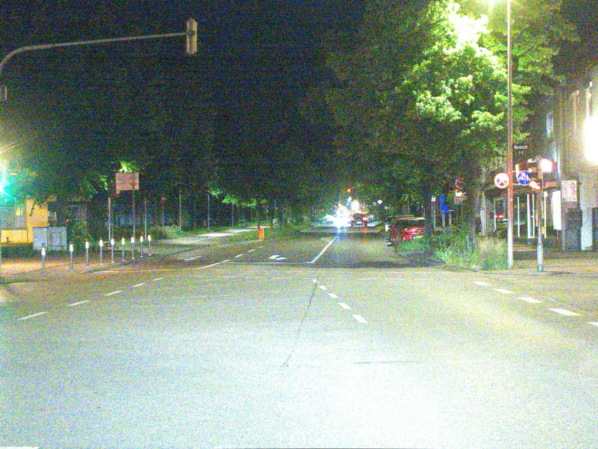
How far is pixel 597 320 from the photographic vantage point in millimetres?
19101

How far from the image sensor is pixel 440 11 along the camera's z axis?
122ft

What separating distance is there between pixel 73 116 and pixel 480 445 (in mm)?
52072

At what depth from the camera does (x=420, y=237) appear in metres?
61.7

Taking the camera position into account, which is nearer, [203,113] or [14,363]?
[14,363]

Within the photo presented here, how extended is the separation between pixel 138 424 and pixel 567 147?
146 feet

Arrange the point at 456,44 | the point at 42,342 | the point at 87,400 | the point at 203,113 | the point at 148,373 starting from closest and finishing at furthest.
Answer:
1. the point at 87,400
2. the point at 148,373
3. the point at 42,342
4. the point at 456,44
5. the point at 203,113

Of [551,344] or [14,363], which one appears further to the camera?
[551,344]

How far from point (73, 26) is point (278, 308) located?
1555 inches

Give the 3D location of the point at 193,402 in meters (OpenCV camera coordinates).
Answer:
(-0.85, 1.43, 10.34)

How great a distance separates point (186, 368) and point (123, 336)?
11.8 ft

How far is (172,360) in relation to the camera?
1341 centimetres

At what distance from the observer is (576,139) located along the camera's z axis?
167 ft

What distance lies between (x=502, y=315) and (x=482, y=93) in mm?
19945

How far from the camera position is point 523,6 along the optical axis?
38.9 meters

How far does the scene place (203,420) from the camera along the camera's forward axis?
9.47 meters

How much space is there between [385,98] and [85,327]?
91.7 feet

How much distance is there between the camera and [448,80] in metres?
38.3

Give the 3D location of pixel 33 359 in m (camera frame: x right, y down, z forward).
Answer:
(-2.77, 1.40, 13.41)

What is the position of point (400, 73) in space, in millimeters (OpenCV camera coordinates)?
(3154, -4660, 39929)

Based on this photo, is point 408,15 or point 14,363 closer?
point 14,363

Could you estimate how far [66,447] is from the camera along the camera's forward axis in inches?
330

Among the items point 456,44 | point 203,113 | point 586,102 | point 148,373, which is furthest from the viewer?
point 203,113
